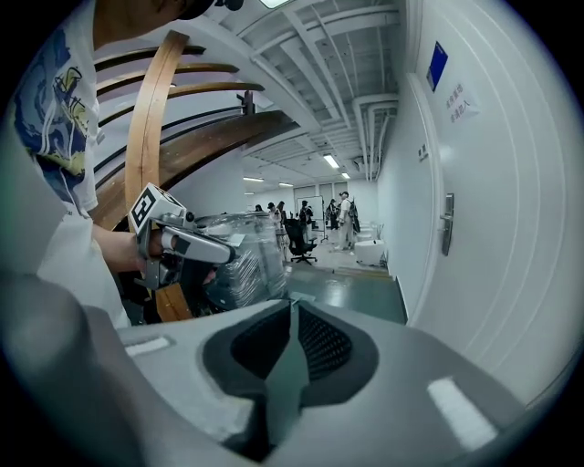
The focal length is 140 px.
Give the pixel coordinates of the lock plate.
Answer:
[446,223]

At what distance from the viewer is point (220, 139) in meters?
0.796

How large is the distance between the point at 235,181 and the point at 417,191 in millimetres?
2689

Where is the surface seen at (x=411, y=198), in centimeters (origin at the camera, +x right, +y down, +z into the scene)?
(122.7, -37.3, 116.4)

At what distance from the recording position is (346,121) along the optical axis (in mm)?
1581

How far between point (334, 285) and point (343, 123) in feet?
8.111

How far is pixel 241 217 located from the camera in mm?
1036

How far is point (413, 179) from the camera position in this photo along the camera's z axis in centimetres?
102.8

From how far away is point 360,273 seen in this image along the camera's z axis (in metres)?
2.191

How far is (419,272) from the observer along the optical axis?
0.870 metres

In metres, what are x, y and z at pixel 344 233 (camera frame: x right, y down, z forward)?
(1.406, -0.023, 3.700)

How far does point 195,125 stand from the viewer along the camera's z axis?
786 millimetres

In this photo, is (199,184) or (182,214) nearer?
(182,214)

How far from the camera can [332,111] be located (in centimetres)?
140.6

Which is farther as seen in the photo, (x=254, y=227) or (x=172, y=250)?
(x=254, y=227)

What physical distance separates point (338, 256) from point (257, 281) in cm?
266.8

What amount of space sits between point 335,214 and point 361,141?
212.5 cm

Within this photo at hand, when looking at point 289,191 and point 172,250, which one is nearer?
point 172,250
